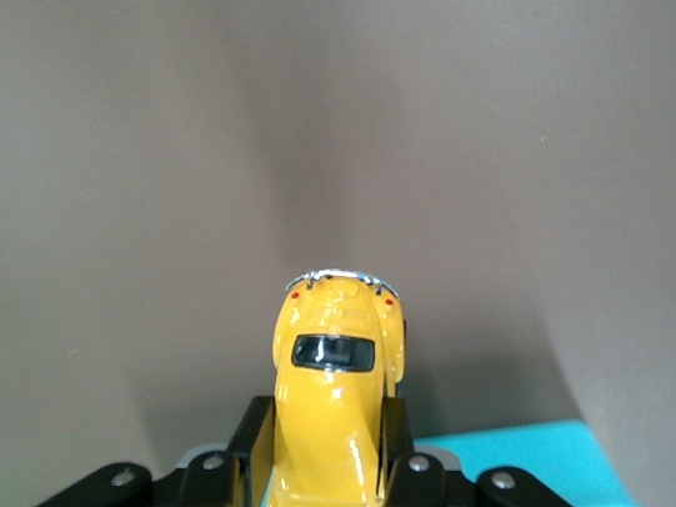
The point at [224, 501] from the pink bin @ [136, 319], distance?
I can't spot any pink bin.

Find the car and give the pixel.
[329, 411]

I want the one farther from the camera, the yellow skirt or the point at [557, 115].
I can't tell, because I don't see any yellow skirt.

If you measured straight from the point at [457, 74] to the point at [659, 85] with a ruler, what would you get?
114 millimeters

